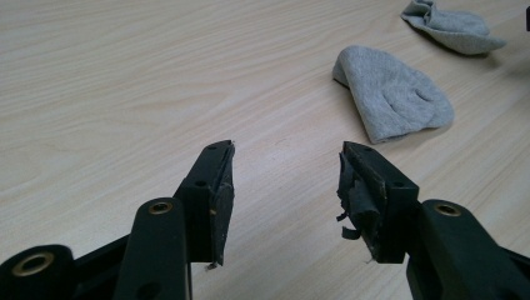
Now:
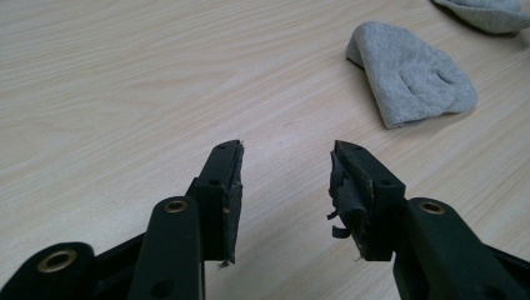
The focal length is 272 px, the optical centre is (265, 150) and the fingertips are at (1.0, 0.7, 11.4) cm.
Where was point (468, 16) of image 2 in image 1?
[443, 39]
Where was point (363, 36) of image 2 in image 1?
[347, 59]
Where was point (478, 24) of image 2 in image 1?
[452, 46]
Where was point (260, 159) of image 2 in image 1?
[254, 175]
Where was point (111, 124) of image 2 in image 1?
[113, 144]
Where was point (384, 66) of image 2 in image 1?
[367, 86]
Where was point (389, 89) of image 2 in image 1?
[373, 107]
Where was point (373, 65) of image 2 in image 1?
[357, 85]
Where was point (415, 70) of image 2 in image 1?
[396, 89]
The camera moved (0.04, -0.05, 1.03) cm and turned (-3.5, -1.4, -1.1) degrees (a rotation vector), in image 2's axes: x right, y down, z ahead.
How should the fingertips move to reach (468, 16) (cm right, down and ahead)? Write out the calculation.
In image 1: (443, 39)
Lens distortion: small
Without the rotation = (443, 39) rotated by (3.5, 1.4, 1.1) degrees = (460, 21)
Parallax in x = 460 − 468 = -8 px, too small to triangulate
Depth ≈ 24.9 cm
Right of the camera ≈ 18.8 cm
Down from the camera ≈ -12.3 cm
Offset = (right, down, depth) − fingertips = (18.8, -12.3, 24.9) − (1.0, 0.7, 11.4) = (17.8, -13.0, 13.5) cm
Between the fingers? no
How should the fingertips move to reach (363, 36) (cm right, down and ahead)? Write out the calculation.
In image 1: (347, 59)
Lens distortion: small
Without the rotation = (347, 59) rotated by (3.5, 1.4, 1.1) degrees = (358, 41)
Parallax in x = 358 − 363 = -5 px, too small to triangulate
Depth ≈ 18.7 cm
Right of the camera = (x − centre x) × depth / focal length = (363 − 265) × 18.7 / 272 = 6.7 cm
Down from the camera = (y − centre y) × depth / focal length = (36 − 150) × 18.7 / 272 = -7.8 cm
Offset = (right, down, depth) − fingertips = (6.7, -7.8, 18.7) − (1.0, 0.7, 11.4) = (5.7, -8.5, 7.3) cm
Between the fingers? no
